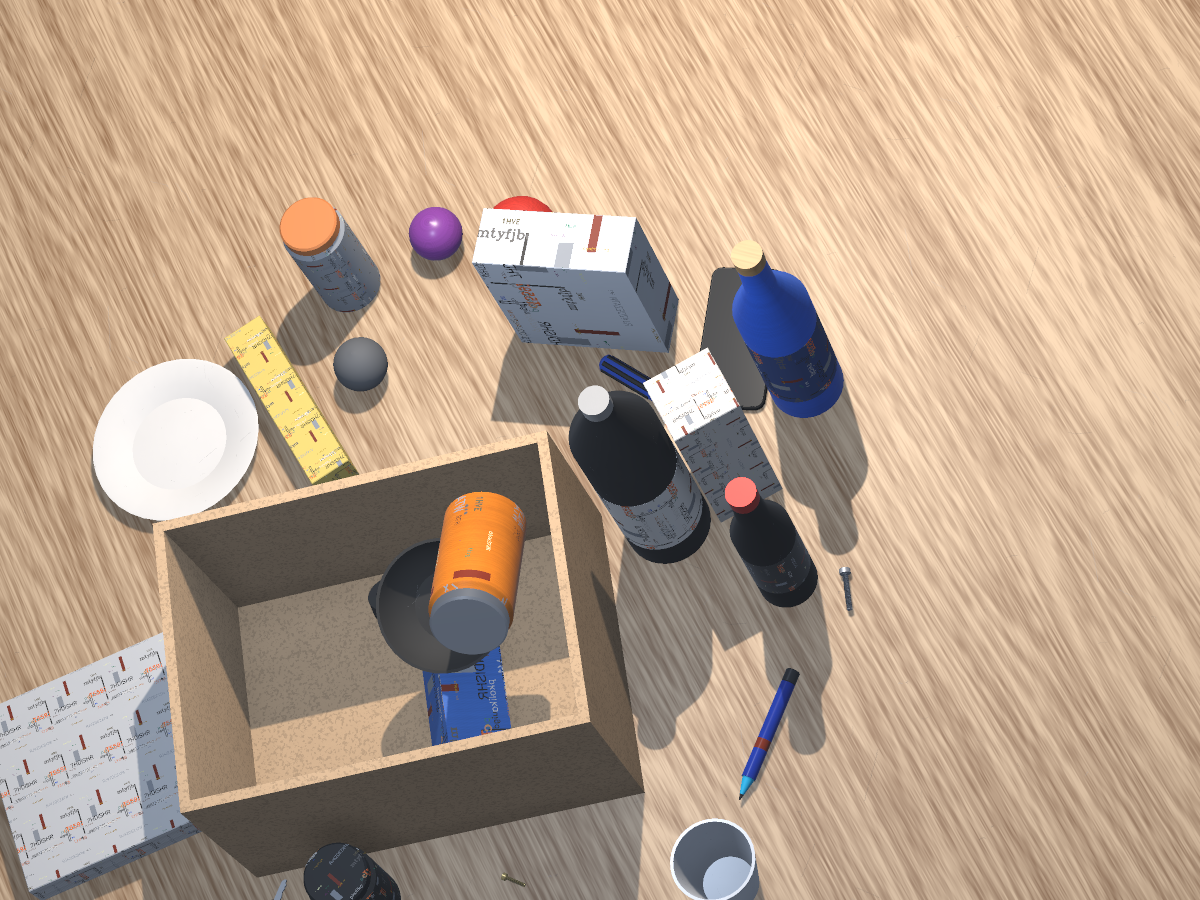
distance from camera to the box at (290, 403) - 363cm
the jar at (329, 254) / point (854, 247) distance - 54cm
camera-to-ball at (360, 364) distance - 361cm
the jar at (329, 254) camera range - 358cm
the marker at (768, 729) depth estimate - 339cm
